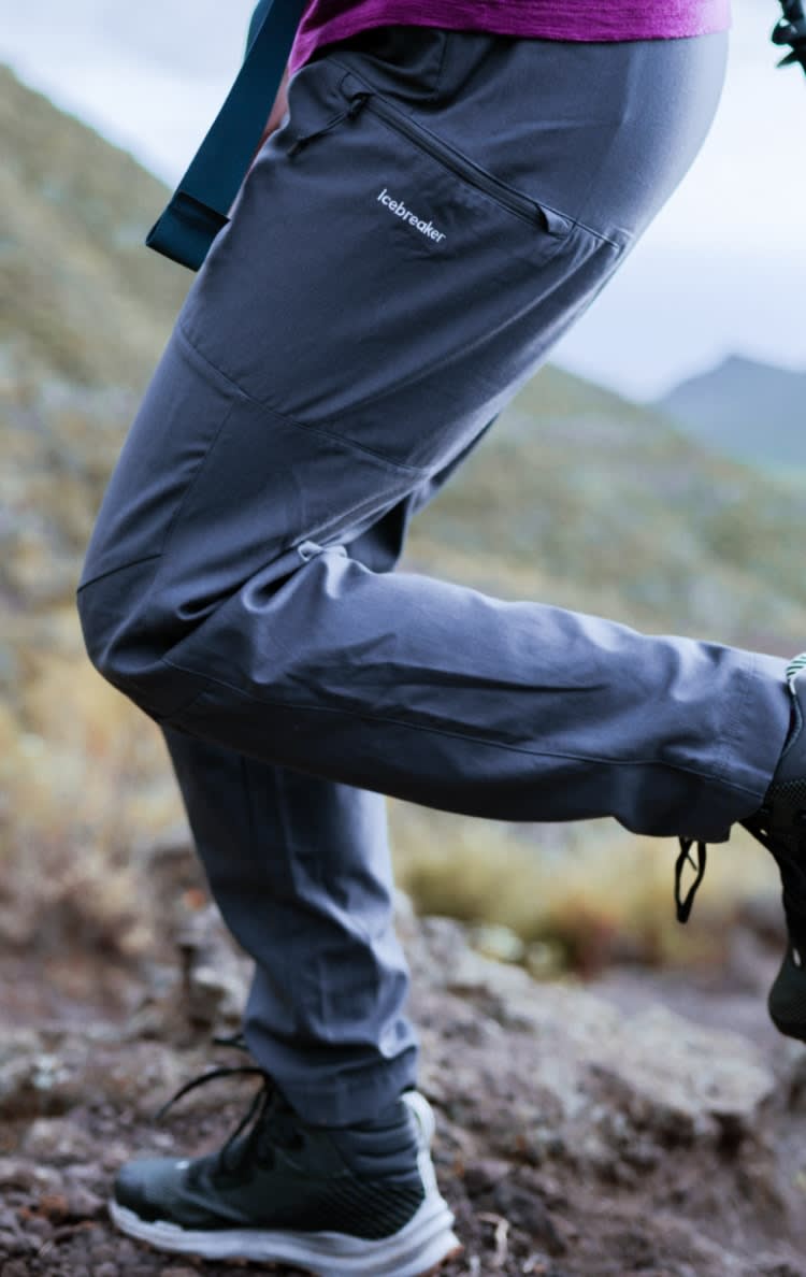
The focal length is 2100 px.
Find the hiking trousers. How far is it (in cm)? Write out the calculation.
Position in the image: (331, 486)
Opposite edges: (324, 1121), (461, 33)
Size in pixels = √((461 − 324)² + (1121 − 33)²) = 1097 px
Real size ≈ 80.0 cm
Depth = focal length × real size ÷ size in pixels = 2100 × 80.0 ÷ 1097 = 153.1 cm
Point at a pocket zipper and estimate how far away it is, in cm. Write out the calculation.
Position in the image: (462, 167)
Opposite edges: (353, 95), (564, 232)
Size in pixels = √((564 − 353)² + (232 − 95)²) = 252 px
Real size ≈ 17.8 cm
Depth = focal length × real size ÷ size in pixels = 2100 × 17.8 ÷ 252 = 148.3 cm
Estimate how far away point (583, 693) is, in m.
1.532
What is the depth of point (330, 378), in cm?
151.2
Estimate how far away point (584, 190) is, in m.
1.503
